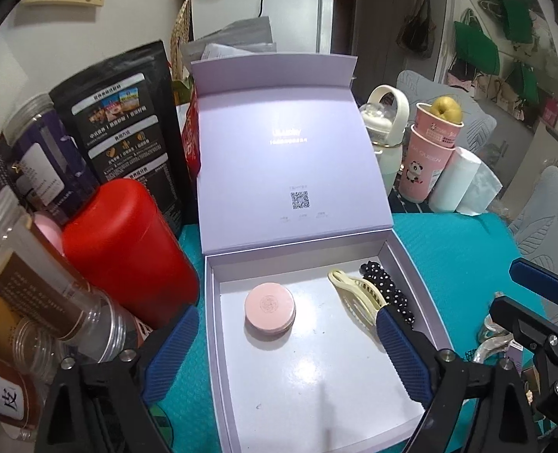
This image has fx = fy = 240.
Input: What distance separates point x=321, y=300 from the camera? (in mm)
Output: 262 mm
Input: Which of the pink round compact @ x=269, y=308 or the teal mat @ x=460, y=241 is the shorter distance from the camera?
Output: the pink round compact
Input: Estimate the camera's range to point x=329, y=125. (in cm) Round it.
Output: 29 cm
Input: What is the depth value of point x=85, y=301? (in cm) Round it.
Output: 12 cm
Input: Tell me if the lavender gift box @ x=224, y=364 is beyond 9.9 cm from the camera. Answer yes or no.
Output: yes
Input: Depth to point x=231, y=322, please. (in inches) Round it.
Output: 10 in
